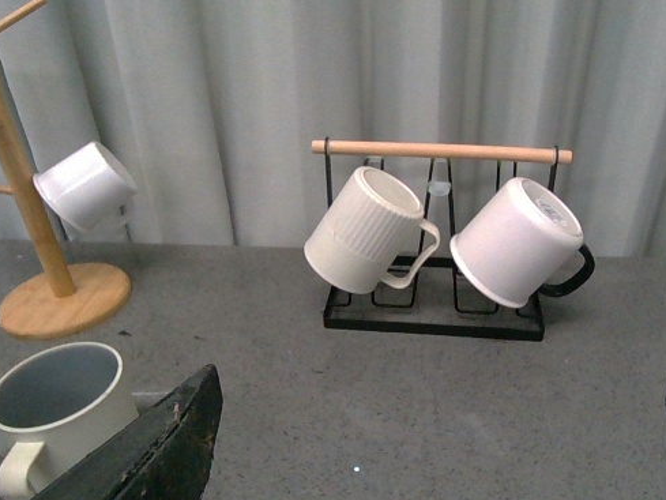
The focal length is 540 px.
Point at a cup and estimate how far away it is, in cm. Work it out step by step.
Position in the image: (353, 247)
Edges: (341, 289), (409, 189)
Size in pixels = √((409 - 341)² + (289 - 189)²) = 121 px
Physical size ≈ 11.4 cm
Depth = focal length × physical size / size in pixels = 540 × 11.4 / 121 = 50.9 cm
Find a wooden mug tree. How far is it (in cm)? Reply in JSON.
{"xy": [63, 301], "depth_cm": 58.5}
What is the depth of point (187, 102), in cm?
60.3
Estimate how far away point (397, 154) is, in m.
0.522
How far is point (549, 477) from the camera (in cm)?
40.6
